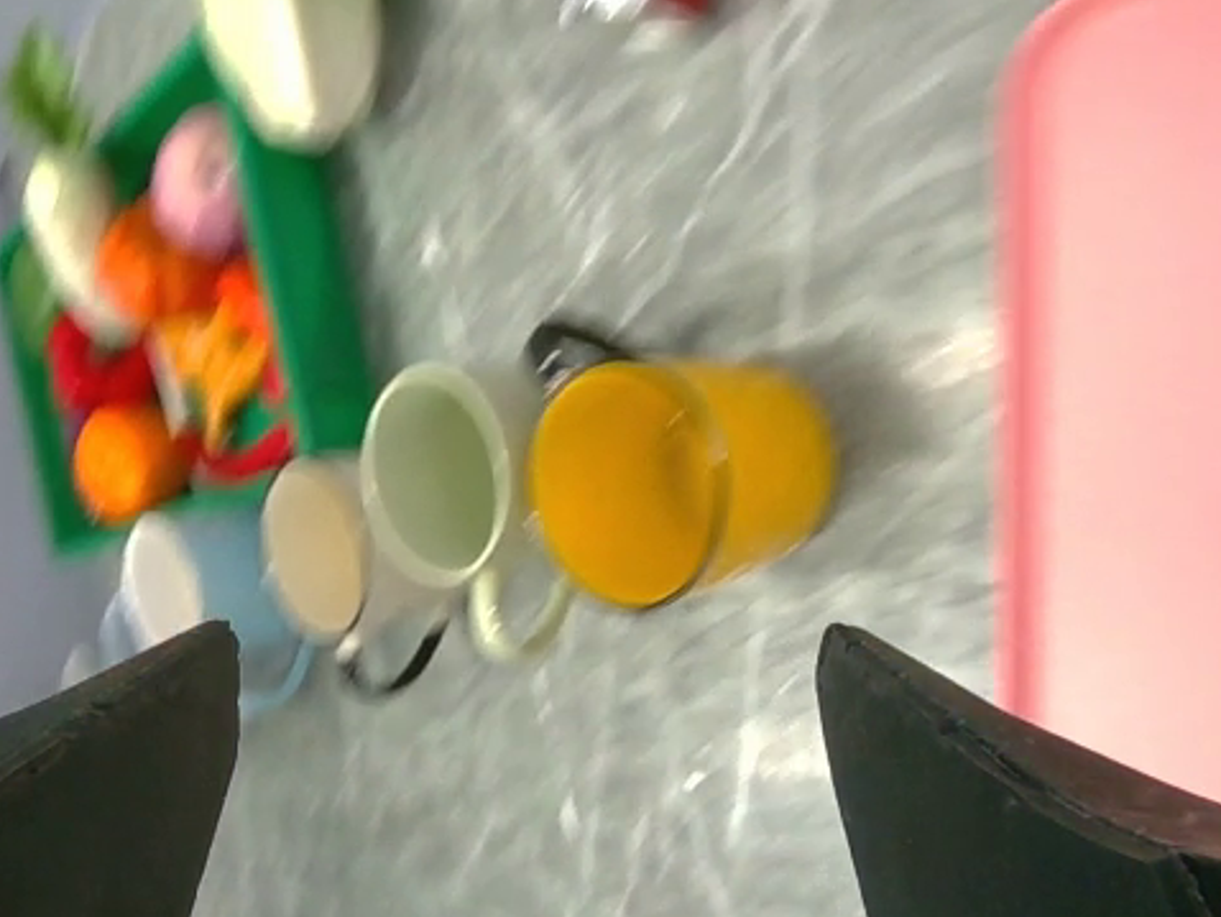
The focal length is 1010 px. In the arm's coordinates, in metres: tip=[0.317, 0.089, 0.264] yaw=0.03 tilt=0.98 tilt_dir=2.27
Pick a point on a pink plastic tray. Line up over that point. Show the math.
Pink plastic tray: at (1183, 108)
Where the gripper would land: (1073, 492)
Gap right in the picture ≈ 0.024 m
Gap up in the picture ≈ 0.116 m
Picture right, in the arm's axes = (cos(yaw), sin(yaw)) = (cos(0.03), sin(0.03)) = (1.000, 0.030)
Picture up, in the arm's axes = (-sin(yaw), cos(yaw)) = (-0.030, 1.000)
Move = gap right · picture right + gap up · picture up = 0.024 · (1.000, 0.030) + 0.116 · (-0.030, 1.000) = (0.021, 0.117) m
Goal = tip + move = (0.317, 0.089) + (0.021, 0.117) = (0.338, 0.206) m
Distance to move = √(0.021² + 0.117²) = 0.119 m
Lined up already (within 0.02 m)? 0.119 ≥ 0.02, so no
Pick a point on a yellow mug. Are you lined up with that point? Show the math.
Yellow mug: at (678, 473)
Where the gripper would land: (1073, 492)
Gap right in the picture ≈ -0.156 m
Gap up in the picture ≈ -0.005 m
Picture right, in the arm's axes = (cos(yaw), sin(yaw)) = (cos(0.03), sin(0.03)) = (1.000, 0.030)
Picture up, in the arm's axes = (-sin(yaw), cos(yaw)) = (-0.030, 1.000)
Move = gap right · picture right + gap up · picture up = -0.156 · (1.000, 0.030) + (-0.005) · (-0.030, 1.000) = (-0.156, -0.010) m
Goal = tip + move = (0.317, 0.089) + (-0.156, -0.010) = (0.161, 0.079) m
Distance to move = √((-0.156)² + (-0.010)²) = 0.156 m
Lined up (within 0.02 m)? 0.156 ≥ 0.02, so no
